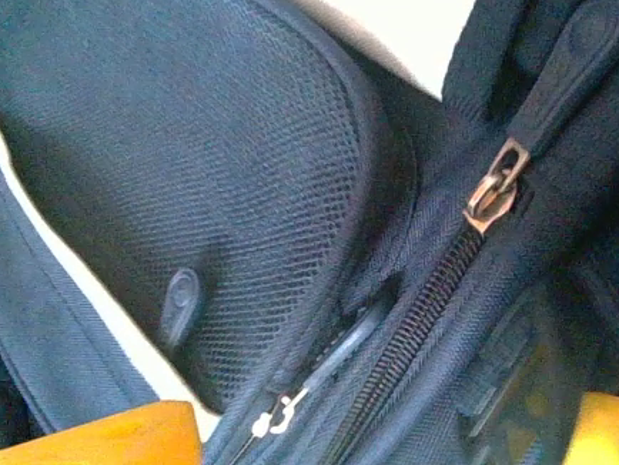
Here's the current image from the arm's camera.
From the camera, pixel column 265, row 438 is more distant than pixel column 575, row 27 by 5 centimeters.
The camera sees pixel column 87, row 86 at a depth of 21 centimeters.
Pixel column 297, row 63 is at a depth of 13 centimeters.
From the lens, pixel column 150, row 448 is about 8 centimeters away.
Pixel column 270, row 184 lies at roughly 14 centimeters from the camera.
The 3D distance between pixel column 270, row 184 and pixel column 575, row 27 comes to 8 centimeters.
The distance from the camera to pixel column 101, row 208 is 19 centimeters.
